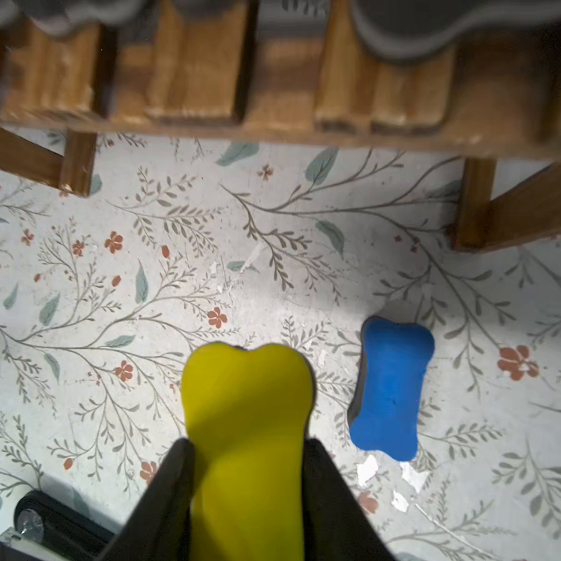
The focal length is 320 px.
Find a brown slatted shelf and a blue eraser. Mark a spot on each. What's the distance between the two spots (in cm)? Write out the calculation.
Brown slatted shelf: at (194, 98), depth ≈ 7.0 cm
Blue eraser: at (388, 389), depth ≈ 17.7 cm
Gap across the image ≈ 13.2 cm
Depth gap = 17.7 - 7.0 = 10.7 cm
Total distance = √(gap across the image² + depth gap²) = √(13.2² + 10.7²) = 17.0 cm
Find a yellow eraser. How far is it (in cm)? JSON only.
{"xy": [247, 413], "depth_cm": 9.0}
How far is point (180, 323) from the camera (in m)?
0.239
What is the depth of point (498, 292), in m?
0.182
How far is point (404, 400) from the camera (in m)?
0.174
